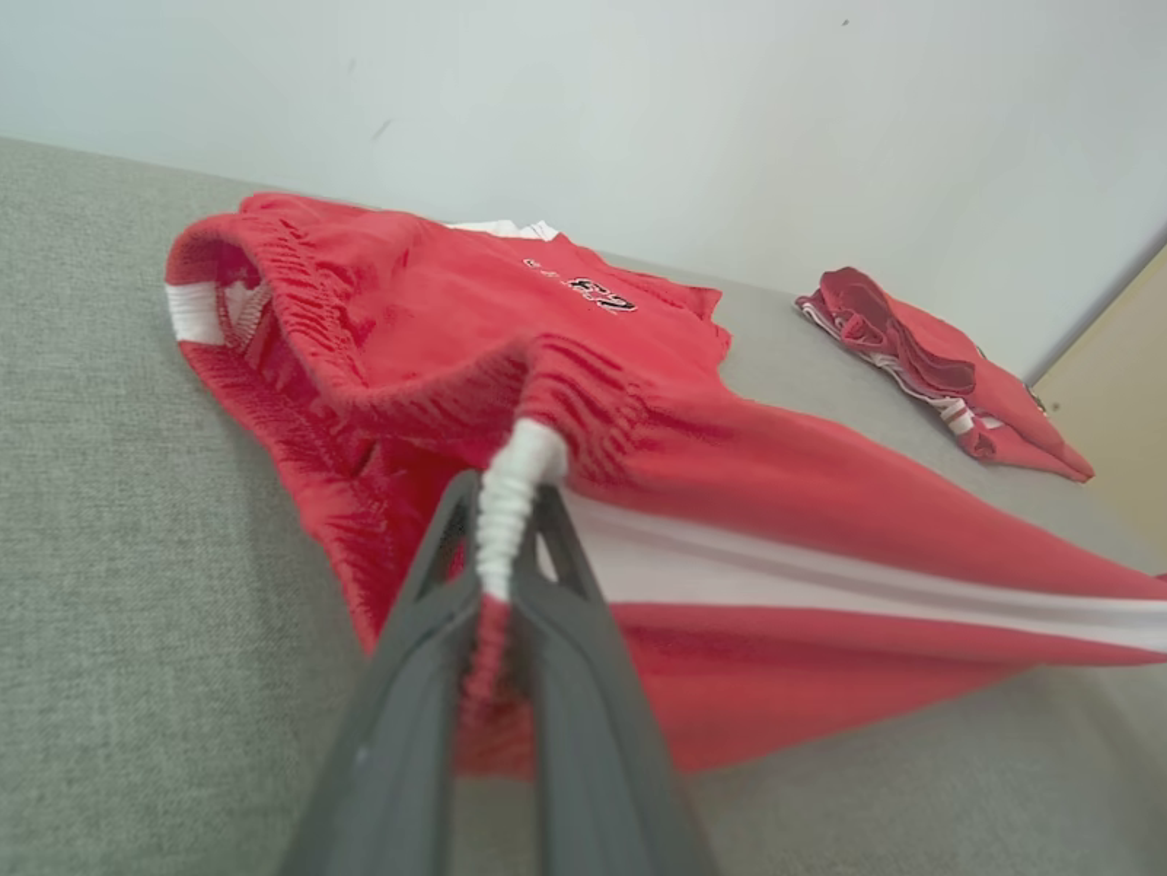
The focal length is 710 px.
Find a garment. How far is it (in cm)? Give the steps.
Location: (904, 341)
Opposite edges: (824, 274), (1061, 474)
Size in pixels = sqrt((1061 - 824)**2 + (474 - 274)**2) = 310 px
Real size ~ 21.0 cm
Distance from the camera = focal length * real size / size in pixels = 710 * 21.0 / 310 = 48.1 cm
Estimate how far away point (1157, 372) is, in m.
1.032
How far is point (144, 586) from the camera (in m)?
0.158
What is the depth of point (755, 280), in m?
0.798
